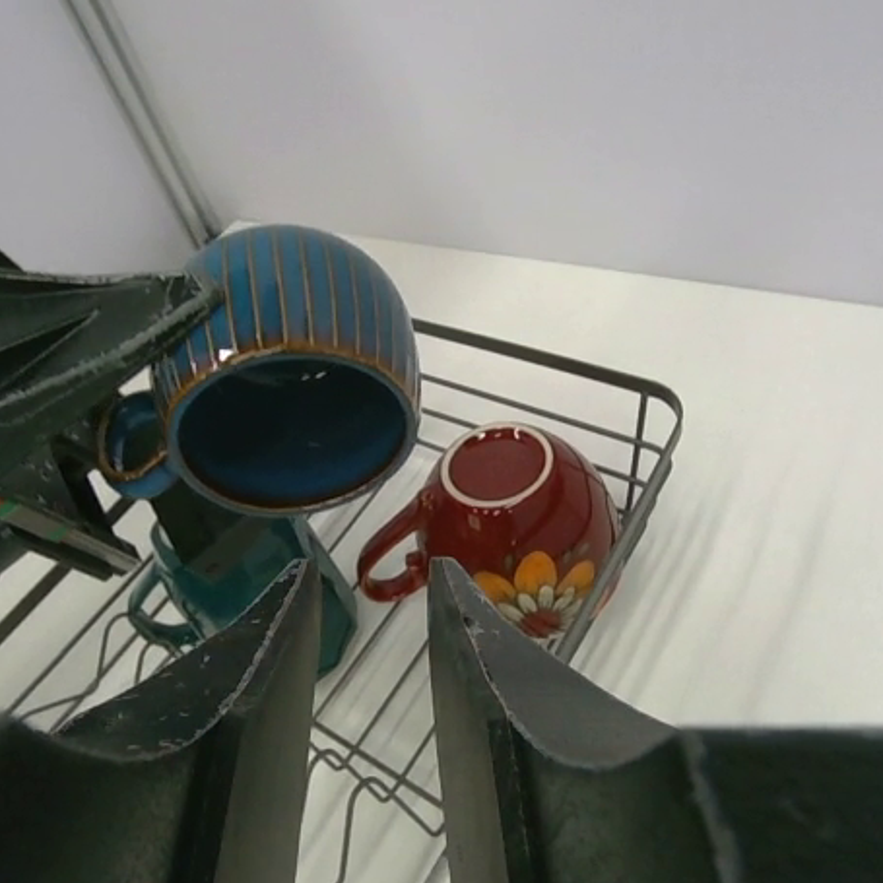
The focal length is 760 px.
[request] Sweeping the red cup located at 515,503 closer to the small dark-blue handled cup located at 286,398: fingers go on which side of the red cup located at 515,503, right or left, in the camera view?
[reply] right
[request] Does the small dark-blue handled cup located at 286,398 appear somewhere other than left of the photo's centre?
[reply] no
